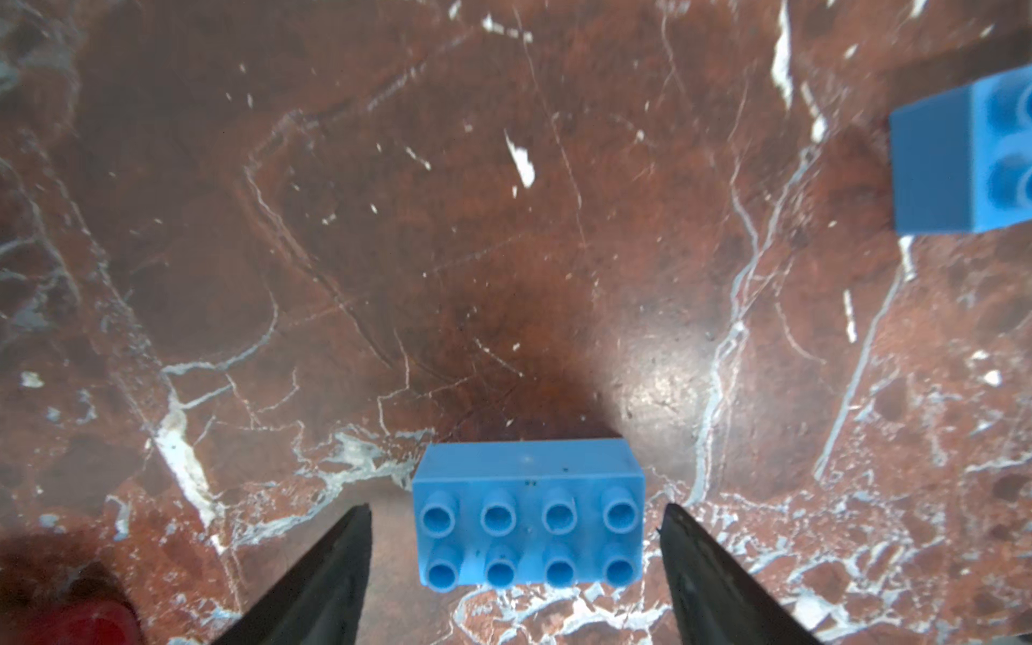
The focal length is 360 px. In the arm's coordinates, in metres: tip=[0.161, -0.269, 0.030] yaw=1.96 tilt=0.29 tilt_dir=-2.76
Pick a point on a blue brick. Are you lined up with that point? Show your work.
Blue brick: pixel (528, 511)
Spot straight below the gripper: (510, 525)
Gap right in the image ≈ 0.005 m
Gap up in the image ≈ 0.001 m
Image right, in the arm's axes = (cos(yaw), sin(yaw)) = (cos(1.96), sin(1.96)) = (-0.379, 0.925)
Image up, in the arm's axes = (-sin(yaw), cos(yaw)) = (-0.925, -0.379)
Move = gap right × image right + gap up × image up = 0.005 × (-0.379, 0.925) + 0.001 × (-0.925, -0.379) = (-0.003, 0.004) m
New position = tip + move = (0.161, -0.269) + (-0.003, 0.004) = (0.158, -0.265) m
Length of the move = √((-0.003)² + 0.004²) = 0.005 m
Lined up (within 0.02 m)? 0.005 < 0.02, so yes
